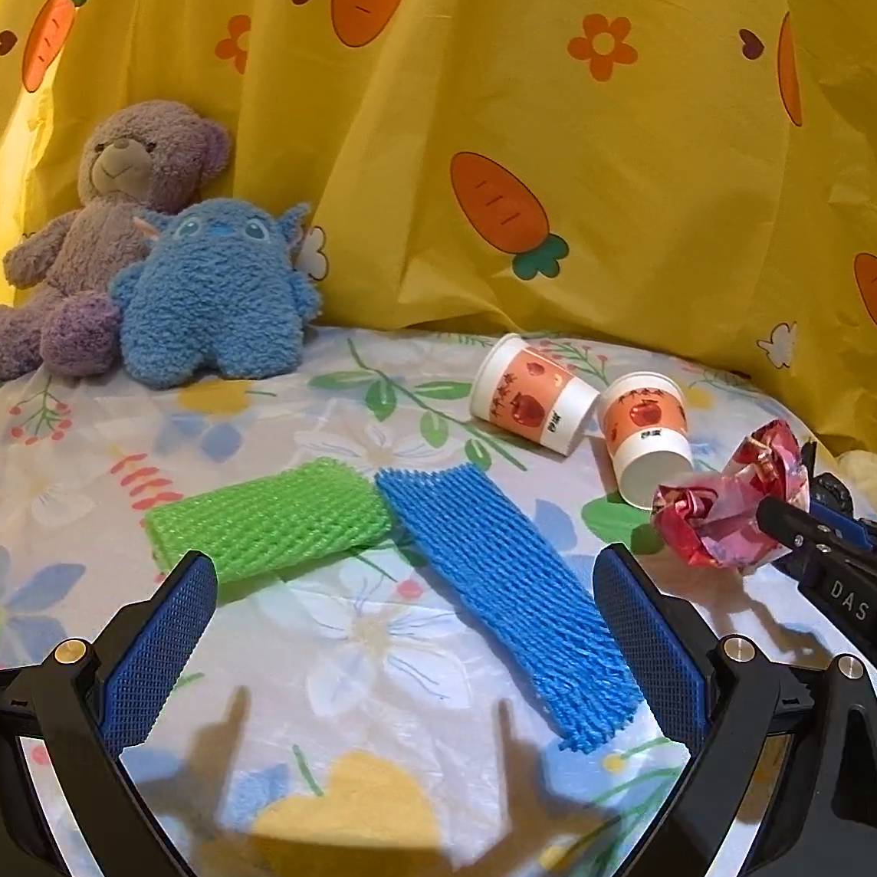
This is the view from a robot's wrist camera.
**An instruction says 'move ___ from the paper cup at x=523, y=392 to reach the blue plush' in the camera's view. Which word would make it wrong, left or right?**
right

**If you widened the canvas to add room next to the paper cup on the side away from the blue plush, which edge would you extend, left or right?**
right

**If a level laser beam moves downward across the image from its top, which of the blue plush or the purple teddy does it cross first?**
the purple teddy

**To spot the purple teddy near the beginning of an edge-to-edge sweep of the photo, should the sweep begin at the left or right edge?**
left

